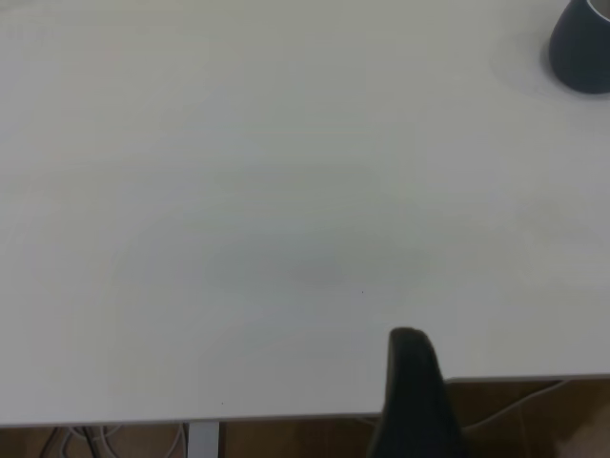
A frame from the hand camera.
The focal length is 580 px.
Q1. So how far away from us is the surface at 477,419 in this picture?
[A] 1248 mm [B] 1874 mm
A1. [A] 1248 mm

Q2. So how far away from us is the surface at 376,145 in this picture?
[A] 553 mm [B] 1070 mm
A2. [A] 553 mm

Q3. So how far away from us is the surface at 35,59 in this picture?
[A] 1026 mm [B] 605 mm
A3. [B] 605 mm

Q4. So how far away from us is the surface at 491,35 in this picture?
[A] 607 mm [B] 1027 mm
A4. [A] 607 mm

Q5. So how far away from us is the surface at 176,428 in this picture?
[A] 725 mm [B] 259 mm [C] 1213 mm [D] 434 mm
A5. [C] 1213 mm

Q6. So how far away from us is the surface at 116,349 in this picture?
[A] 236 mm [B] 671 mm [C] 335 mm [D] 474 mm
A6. [D] 474 mm

